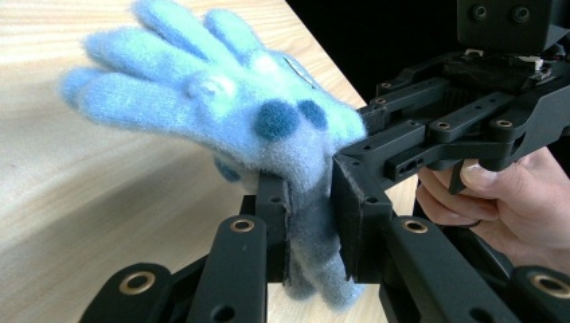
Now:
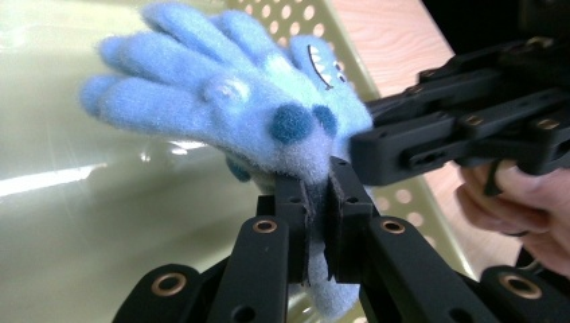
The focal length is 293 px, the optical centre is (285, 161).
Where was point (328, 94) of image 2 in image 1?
moved
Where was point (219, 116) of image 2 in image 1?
moved
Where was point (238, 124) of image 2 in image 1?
moved
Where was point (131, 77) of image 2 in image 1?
moved
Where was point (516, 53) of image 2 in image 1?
moved
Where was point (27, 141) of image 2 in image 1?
out of view
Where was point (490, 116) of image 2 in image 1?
moved
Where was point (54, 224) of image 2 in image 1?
out of view
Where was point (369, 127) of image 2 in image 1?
moved
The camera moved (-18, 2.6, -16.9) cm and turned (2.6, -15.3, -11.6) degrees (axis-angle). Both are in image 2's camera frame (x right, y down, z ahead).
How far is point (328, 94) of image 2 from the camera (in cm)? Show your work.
Same point in image 1: it moved, so can't triangulate
Depth by eye ~ 10.9 cm
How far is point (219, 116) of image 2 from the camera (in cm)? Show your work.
Same point in image 1: it moved, so can't triangulate
Depth by eye ~ 8.0 cm
